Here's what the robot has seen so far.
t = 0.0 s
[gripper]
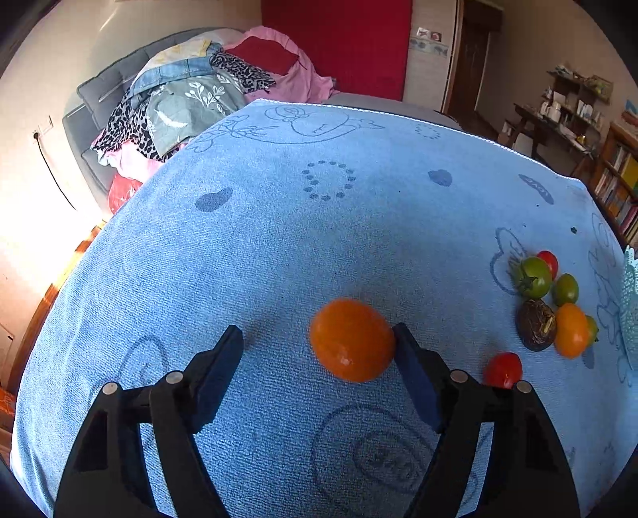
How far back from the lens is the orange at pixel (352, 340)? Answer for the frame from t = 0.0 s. 3.9 inches.
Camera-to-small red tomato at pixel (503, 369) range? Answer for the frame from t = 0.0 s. 3.8 inches.
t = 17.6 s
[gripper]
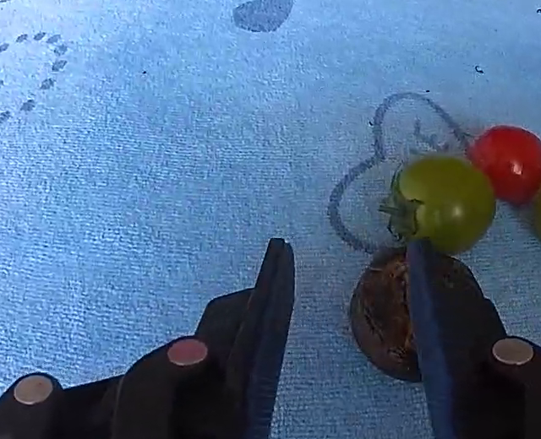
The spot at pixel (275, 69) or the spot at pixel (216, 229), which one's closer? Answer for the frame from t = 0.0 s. The spot at pixel (216, 229).
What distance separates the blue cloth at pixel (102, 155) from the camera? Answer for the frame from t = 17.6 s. 7.8 inches.
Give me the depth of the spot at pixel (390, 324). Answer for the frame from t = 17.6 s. 5.6 inches.
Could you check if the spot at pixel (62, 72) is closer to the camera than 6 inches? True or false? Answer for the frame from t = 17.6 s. False.
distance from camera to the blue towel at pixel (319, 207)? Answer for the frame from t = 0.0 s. 7.6 inches.
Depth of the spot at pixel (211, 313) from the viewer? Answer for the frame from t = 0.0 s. 5.3 inches.
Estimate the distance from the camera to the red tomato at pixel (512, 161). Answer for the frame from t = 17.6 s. 6.6 inches.
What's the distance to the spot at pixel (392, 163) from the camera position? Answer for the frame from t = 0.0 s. 9.7 inches.
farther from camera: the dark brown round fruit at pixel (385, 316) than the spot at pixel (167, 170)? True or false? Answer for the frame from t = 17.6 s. False.
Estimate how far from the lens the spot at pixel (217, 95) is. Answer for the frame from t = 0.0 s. 26.8 inches.
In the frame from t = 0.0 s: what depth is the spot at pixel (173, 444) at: 1.6 inches.
